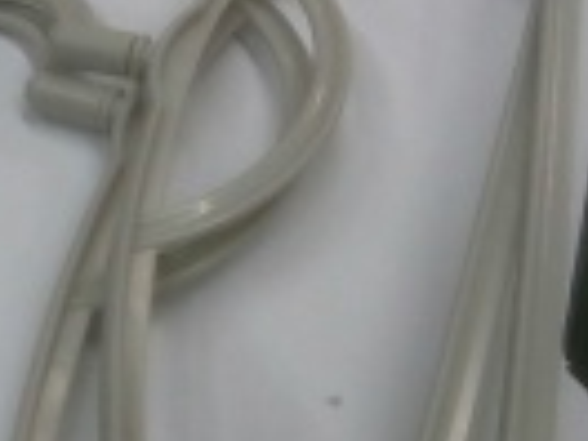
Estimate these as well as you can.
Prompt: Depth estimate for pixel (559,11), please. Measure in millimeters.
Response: Roughly 280 mm.

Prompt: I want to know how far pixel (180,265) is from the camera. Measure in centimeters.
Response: Close to 23.7 cm.

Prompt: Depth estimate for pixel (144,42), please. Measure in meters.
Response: It's 0.262 m away.

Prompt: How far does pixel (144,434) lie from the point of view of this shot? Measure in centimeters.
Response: That's 21.2 cm.

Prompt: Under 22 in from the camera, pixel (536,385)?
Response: Yes

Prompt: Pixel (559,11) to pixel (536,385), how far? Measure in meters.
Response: Somewhere around 0.112 m.

